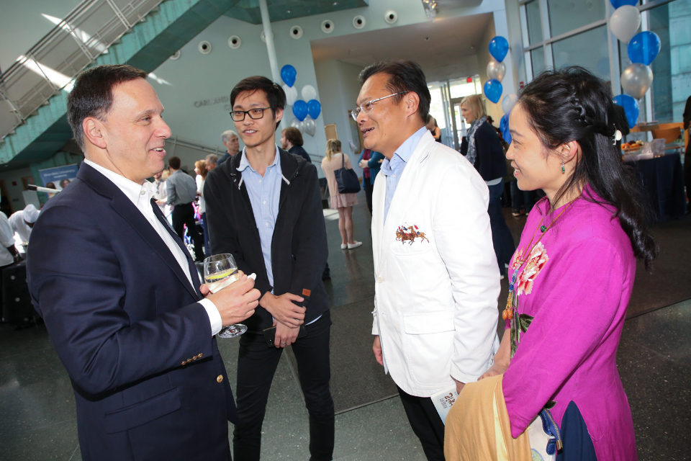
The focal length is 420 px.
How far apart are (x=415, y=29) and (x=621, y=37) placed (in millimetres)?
6550

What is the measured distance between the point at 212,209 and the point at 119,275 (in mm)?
847

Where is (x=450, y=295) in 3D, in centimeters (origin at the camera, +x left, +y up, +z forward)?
(-34, -21, 133)

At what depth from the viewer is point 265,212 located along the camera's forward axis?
183 centimetres

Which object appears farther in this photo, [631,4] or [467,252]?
[631,4]

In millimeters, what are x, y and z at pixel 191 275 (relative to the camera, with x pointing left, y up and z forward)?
(496, -145, 1339)

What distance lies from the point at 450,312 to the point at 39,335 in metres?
5.11

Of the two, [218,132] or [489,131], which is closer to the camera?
[489,131]

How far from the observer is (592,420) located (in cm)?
100

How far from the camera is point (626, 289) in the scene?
38.5 inches

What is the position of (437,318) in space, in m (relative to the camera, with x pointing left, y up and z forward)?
(-0.29, -0.28, 1.33)

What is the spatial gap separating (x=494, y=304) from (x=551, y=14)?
35.5 ft

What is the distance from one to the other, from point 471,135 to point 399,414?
117 inches

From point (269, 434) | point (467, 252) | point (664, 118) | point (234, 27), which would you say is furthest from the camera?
point (234, 27)

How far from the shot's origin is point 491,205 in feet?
13.4

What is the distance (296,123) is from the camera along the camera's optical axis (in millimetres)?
11359

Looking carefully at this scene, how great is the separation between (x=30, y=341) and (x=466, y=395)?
200 inches

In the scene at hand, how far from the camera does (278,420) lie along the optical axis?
8.06 ft

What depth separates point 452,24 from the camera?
12.1 metres

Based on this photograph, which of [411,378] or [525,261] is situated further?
[411,378]

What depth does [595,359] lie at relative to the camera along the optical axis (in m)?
1.02

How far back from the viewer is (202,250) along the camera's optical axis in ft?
25.3

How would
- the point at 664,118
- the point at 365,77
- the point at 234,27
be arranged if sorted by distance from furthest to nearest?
the point at 234,27 > the point at 664,118 > the point at 365,77
